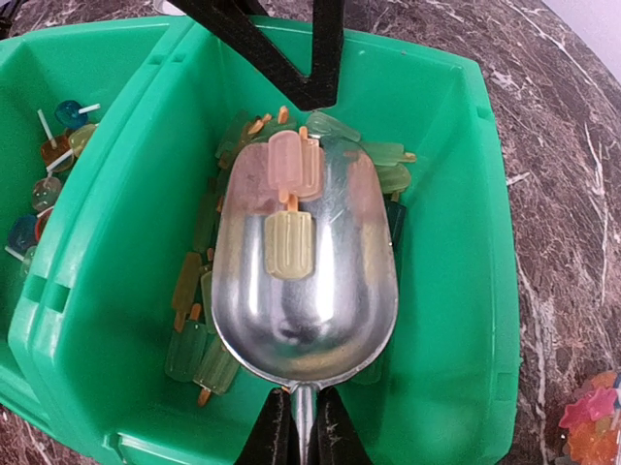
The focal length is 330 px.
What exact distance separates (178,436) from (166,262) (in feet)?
0.210

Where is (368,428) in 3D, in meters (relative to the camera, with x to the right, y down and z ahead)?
(0.029, 0.084, 0.124)

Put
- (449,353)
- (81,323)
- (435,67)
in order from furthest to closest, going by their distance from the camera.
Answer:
1. (435,67)
2. (449,353)
3. (81,323)

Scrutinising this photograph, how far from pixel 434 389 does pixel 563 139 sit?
242 millimetres

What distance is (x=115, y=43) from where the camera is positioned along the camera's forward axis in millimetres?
122

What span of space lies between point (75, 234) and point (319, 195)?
75 millimetres

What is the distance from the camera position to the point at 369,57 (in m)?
0.118

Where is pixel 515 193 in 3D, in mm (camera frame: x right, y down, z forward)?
(139, -26, 184)

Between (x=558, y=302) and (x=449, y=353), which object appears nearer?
(x=449, y=353)

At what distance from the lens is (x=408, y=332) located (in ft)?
0.408

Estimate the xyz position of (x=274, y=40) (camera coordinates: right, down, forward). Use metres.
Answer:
(-0.011, -0.077, 0.118)

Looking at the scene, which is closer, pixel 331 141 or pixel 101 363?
pixel 101 363

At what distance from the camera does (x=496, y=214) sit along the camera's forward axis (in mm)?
83

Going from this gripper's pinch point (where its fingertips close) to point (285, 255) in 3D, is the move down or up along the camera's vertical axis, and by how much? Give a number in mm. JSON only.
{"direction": "up", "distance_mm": 45}

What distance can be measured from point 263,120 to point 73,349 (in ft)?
0.399

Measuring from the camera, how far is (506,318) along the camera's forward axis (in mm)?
72

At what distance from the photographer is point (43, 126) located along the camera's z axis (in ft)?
0.531

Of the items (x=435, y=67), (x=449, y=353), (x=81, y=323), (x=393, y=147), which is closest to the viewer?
(x=81, y=323)

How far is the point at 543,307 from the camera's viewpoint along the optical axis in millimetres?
158

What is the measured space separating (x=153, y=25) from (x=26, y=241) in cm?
14.4

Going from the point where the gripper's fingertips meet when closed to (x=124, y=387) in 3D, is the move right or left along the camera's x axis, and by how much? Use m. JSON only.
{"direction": "left", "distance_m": 0.060}

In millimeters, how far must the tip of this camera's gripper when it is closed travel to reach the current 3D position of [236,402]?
52

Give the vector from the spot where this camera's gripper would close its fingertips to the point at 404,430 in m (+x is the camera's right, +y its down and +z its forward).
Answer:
(0.038, 0.021, 0.011)

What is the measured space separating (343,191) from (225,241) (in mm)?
42

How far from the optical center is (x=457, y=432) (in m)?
0.073

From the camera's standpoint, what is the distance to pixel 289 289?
0.093 metres
